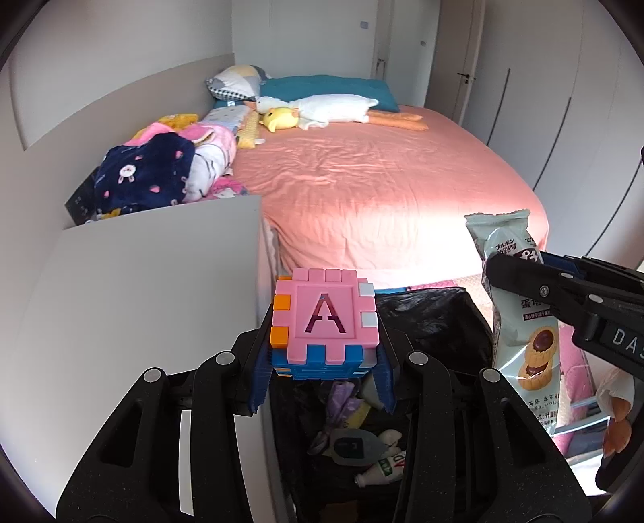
Say how far the surface at [291, 126] is from the surface at [373, 112]. -> Roughly 0.59 metres
Which one is farther, camera-wise: the surface at [145, 317] or the surface at [467, 199]? -> The surface at [467, 199]
please estimate depth for the surface at [291, 126] -> Roughly 1.26 metres
the depth at the surface at [434, 173]? -> Roughly 1.01 metres
